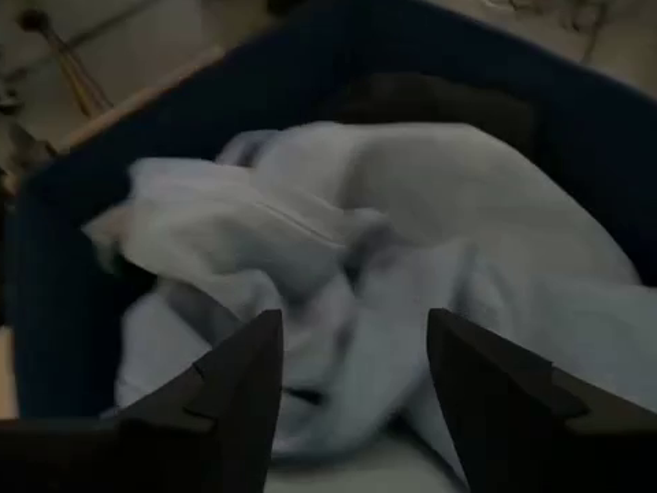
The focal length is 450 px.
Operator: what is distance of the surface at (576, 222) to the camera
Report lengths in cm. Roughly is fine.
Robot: Looks like 25 centimetres.
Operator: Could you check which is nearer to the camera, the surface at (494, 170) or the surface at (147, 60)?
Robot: The surface at (494, 170) is closer to the camera.
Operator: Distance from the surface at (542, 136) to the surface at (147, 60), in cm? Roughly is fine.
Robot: It comes to 206 centimetres.
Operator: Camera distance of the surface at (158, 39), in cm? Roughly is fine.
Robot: I'd say 200 centimetres.
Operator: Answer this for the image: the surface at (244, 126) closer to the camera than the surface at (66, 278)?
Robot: No.
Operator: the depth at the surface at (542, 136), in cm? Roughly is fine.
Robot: Roughly 25 centimetres.
